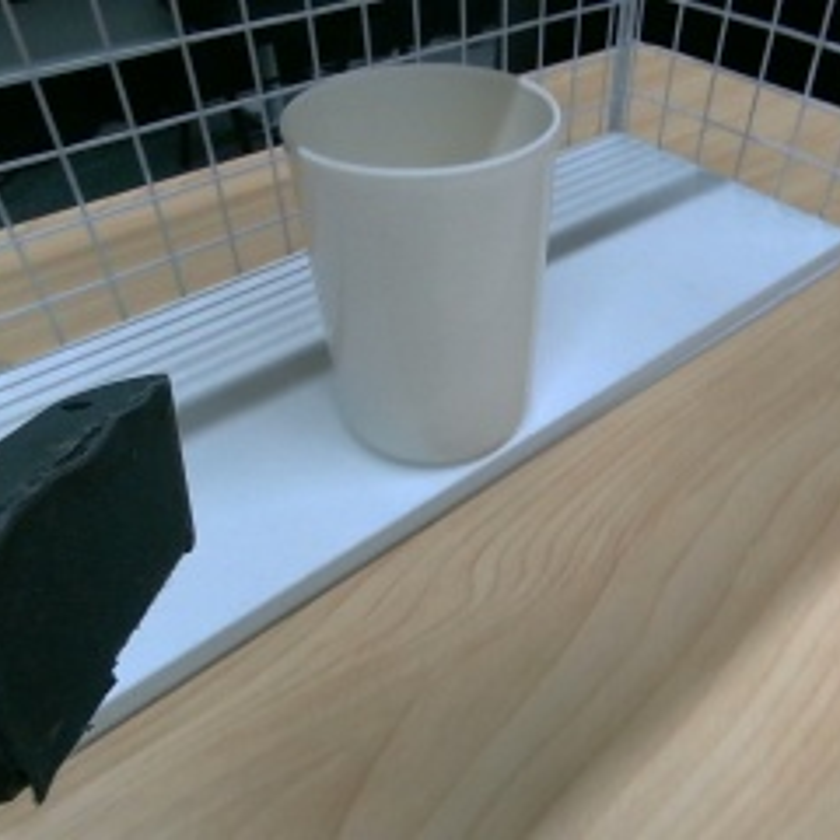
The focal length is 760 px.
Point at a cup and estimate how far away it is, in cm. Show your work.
Pixel: (418, 141)
Opposite edges: (385, 451), (426, 65)
Apparent size = √((426 - 385)² + (451 - 65)²) = 388 px
True size ≈ 11.5 cm
Distance = focal length · true size / apparent size = 760 · 11.5 / 388 = 22.5 cm
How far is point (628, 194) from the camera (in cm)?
38.2
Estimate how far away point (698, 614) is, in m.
0.225
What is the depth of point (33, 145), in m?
1.957
